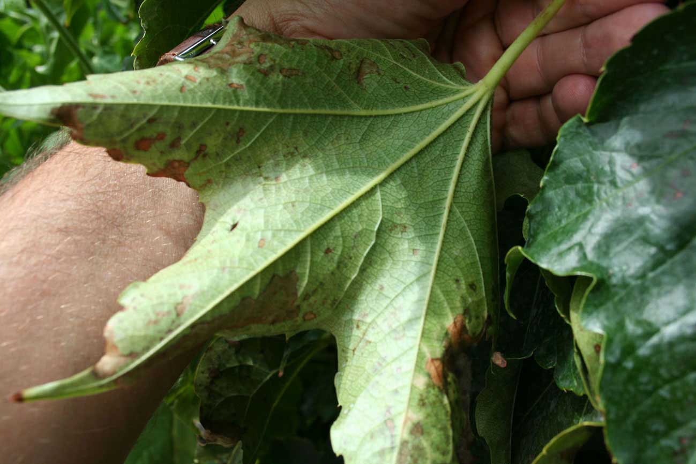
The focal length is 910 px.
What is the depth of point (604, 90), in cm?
28.7
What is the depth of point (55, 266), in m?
0.360
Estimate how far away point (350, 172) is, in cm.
32.3
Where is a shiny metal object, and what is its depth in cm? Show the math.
Location: (202, 43)
Edge pixels: (177, 60), (226, 25)
Size in the image = √((226 − 177)² + (60 − 25)²) = 60 px
Actual size ≈ 2.4 cm
Depth = focal length × actual size ÷ size in the image = 910 × 2.4 ÷ 60 = 36.4 cm
